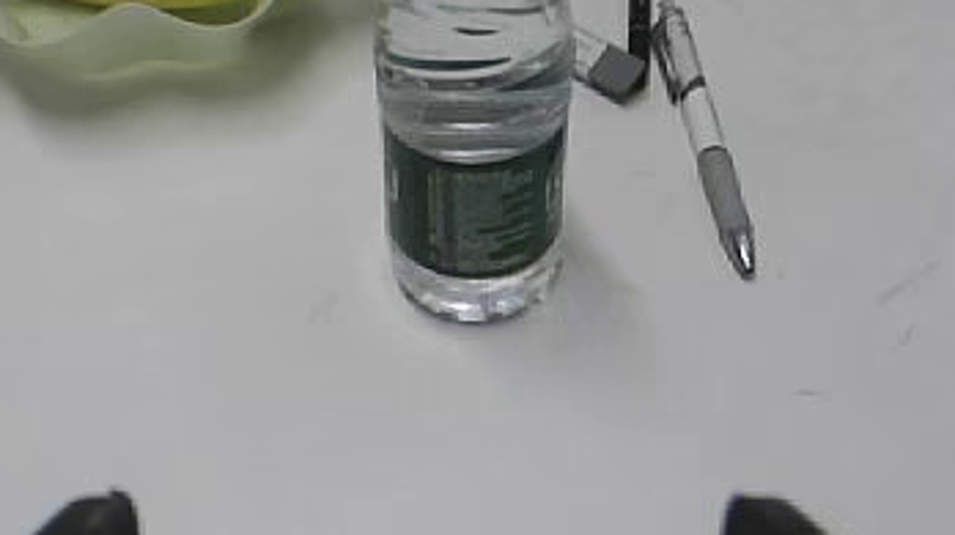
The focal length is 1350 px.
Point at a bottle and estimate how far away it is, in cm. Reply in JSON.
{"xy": [476, 39], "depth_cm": 36.8}
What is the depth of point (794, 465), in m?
0.41
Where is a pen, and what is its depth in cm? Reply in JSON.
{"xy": [676, 48], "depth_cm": 52.9}
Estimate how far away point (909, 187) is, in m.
0.48
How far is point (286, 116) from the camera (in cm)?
52.7
